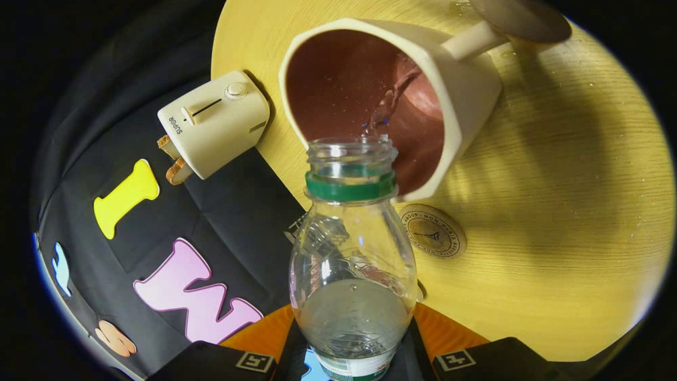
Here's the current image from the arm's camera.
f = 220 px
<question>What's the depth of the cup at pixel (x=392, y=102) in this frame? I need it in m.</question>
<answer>0.143 m</answer>
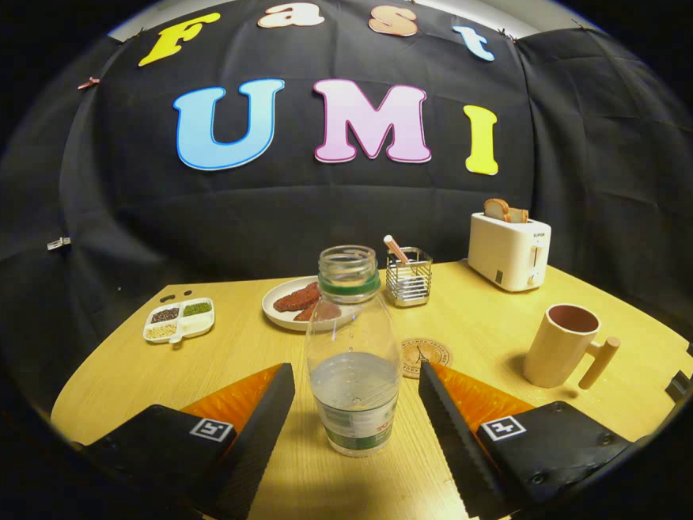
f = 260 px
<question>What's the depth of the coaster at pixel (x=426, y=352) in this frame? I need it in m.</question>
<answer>0.327 m</answer>
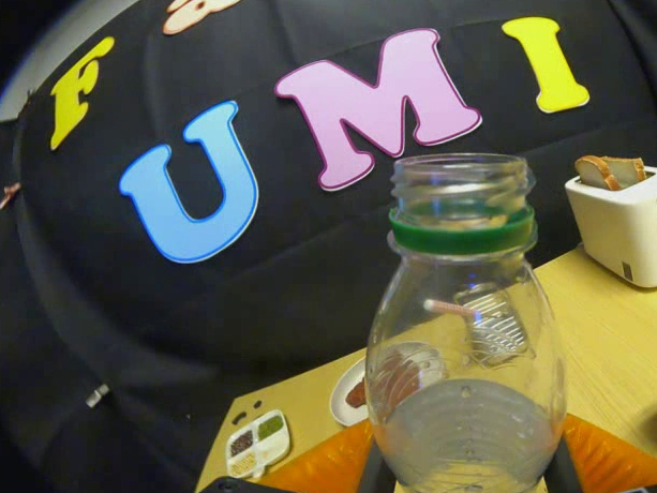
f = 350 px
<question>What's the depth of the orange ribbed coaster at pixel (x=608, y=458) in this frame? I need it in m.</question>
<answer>0.061 m</answer>
